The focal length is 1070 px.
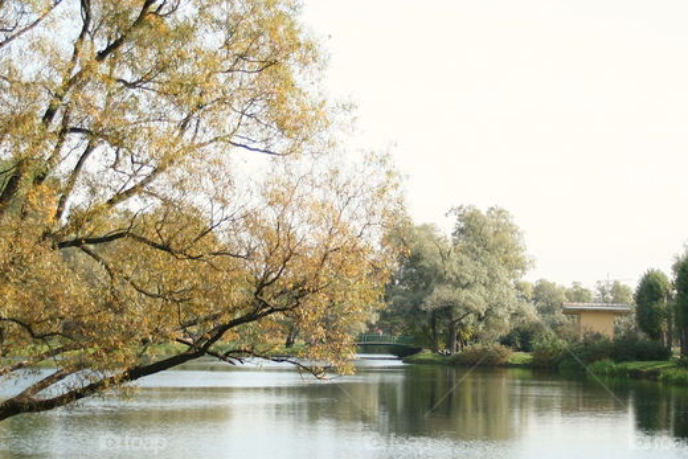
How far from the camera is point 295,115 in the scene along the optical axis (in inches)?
920

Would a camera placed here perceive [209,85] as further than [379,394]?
No

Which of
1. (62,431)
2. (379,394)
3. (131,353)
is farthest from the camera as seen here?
(379,394)

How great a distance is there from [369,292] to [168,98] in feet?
19.3

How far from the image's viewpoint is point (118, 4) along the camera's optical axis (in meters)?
23.2

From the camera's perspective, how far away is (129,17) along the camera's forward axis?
76.0ft

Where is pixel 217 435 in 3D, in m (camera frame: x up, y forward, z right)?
(-6.61, 34.61, -4.05)

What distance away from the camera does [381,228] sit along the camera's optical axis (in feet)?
75.6

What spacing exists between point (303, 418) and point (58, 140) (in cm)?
2178

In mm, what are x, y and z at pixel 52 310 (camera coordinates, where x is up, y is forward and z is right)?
(-1622, 21809, -5879)

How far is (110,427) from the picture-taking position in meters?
35.9

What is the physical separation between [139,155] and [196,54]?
2.57 m

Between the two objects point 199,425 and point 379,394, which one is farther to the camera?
point 379,394

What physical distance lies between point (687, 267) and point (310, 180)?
199ft

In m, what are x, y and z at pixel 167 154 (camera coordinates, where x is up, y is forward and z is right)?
(1.54, 21.88, -3.59)

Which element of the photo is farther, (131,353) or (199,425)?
(199,425)

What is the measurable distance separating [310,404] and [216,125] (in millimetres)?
27941

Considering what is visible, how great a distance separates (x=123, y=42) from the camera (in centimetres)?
2308

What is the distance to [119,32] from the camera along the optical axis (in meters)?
23.3

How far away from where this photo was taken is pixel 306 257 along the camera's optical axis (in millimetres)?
22468

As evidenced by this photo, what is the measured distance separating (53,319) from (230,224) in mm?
4087

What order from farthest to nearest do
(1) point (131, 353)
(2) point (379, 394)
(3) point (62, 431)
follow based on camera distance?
1. (2) point (379, 394)
2. (3) point (62, 431)
3. (1) point (131, 353)

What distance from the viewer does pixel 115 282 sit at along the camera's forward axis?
2238cm
